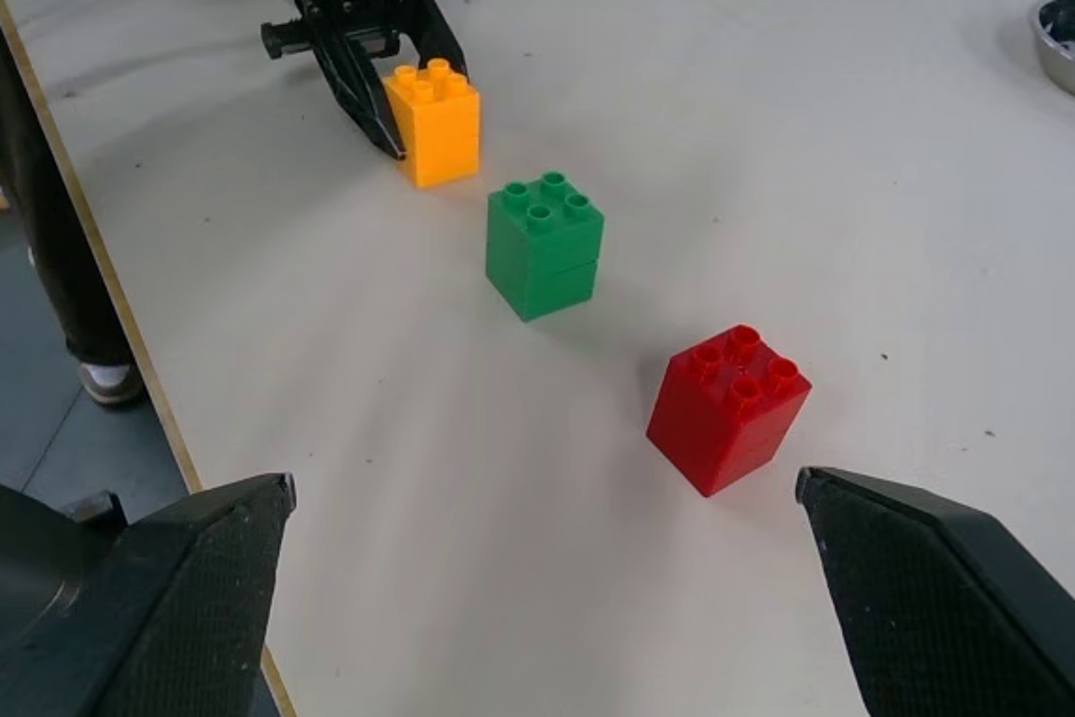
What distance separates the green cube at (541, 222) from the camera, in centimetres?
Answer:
25.2 cm.
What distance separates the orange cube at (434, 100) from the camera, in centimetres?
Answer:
30.6 cm.
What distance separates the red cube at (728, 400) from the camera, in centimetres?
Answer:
20.9 cm.
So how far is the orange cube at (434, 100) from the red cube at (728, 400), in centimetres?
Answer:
18.6 cm.
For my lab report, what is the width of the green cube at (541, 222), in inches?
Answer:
1.7 in.
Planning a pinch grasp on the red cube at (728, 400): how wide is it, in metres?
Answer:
0.046 m.
